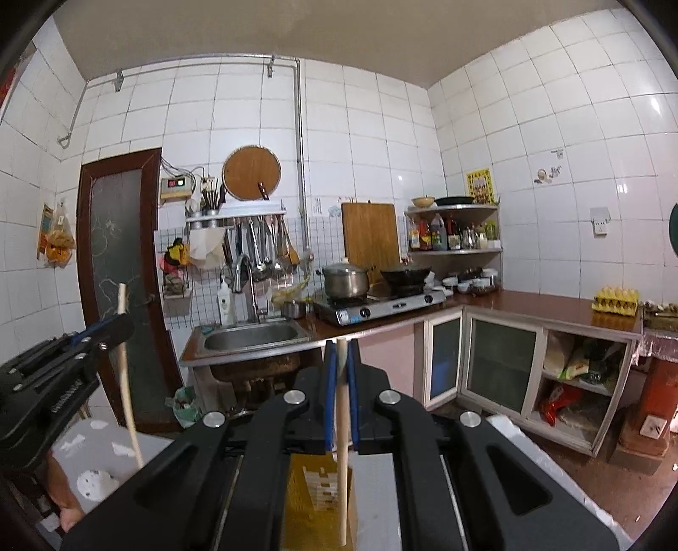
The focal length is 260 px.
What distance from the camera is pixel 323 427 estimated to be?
0.209 ft

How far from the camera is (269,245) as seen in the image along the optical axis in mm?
1476

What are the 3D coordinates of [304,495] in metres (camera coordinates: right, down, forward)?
(-0.046, 0.283, 0.252)

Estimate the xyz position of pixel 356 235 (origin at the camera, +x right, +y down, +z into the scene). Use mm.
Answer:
(112, -290, 1753)

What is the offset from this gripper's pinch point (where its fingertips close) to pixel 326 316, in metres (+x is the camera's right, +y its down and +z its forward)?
(-0.073, 0.162, 1.214)

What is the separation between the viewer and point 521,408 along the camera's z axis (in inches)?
41.36

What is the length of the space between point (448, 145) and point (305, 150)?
1.325 m

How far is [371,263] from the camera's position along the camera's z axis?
1.804m

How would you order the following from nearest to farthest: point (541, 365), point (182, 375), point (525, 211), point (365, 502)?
point (365, 502), point (541, 365), point (182, 375), point (525, 211)

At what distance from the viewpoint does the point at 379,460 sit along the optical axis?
1.243 feet

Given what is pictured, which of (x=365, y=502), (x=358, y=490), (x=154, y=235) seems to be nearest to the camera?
(x=365, y=502)

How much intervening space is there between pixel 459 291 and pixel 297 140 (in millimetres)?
1566

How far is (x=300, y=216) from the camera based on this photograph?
1603mm

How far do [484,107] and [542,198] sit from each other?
88.6cm

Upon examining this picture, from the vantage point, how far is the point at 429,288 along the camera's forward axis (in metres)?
1.628

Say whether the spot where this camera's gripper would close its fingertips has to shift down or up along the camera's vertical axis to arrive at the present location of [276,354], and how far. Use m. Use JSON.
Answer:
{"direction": "down", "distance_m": 0.268}

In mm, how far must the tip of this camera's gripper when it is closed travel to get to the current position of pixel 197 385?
1002

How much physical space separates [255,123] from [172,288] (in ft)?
3.761

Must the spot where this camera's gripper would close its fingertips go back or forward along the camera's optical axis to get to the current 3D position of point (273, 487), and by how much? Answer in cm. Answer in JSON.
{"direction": "back", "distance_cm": 8.9}

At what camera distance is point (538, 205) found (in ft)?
4.437

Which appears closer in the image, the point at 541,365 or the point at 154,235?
the point at 541,365

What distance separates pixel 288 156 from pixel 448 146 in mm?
1446

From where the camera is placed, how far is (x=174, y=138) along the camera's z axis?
1.226 meters

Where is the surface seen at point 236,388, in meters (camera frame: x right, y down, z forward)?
(-0.664, 0.702, 1.477)

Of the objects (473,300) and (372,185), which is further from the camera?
(372,185)

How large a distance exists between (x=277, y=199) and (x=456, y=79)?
194.6 centimetres
